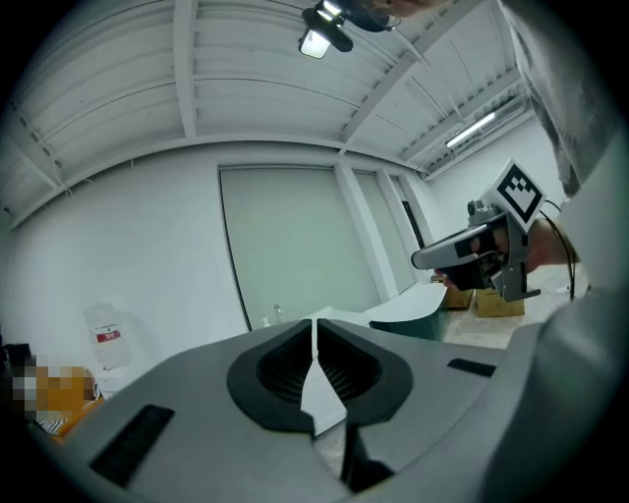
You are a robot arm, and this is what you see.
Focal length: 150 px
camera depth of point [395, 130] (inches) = 76.3
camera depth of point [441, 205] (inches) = 133.9
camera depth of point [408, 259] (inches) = 93.6
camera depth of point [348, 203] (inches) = 79.9
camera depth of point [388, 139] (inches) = 85.6
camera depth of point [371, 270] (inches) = 75.3
